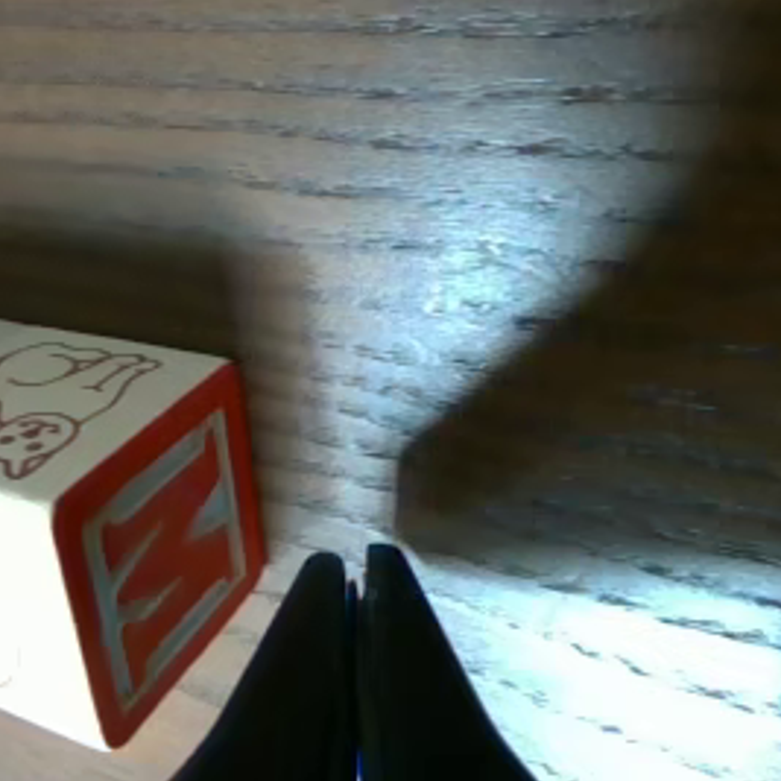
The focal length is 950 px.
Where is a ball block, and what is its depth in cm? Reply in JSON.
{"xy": [57, 533], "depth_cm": 8.3}
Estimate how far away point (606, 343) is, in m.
0.083
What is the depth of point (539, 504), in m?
0.092
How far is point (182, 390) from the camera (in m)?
0.098
